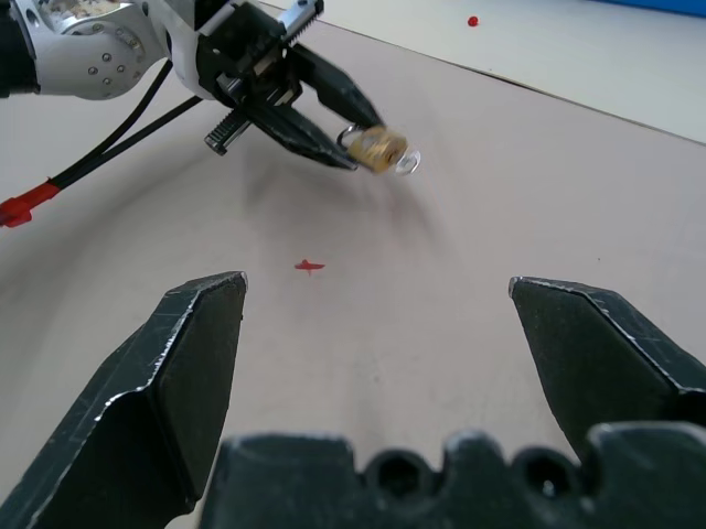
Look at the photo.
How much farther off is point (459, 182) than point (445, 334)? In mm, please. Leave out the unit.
68
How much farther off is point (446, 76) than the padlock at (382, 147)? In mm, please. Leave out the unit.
130
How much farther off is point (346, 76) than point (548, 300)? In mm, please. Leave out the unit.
167
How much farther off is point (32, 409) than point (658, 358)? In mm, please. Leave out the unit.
145
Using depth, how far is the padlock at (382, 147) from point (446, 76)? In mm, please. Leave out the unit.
172
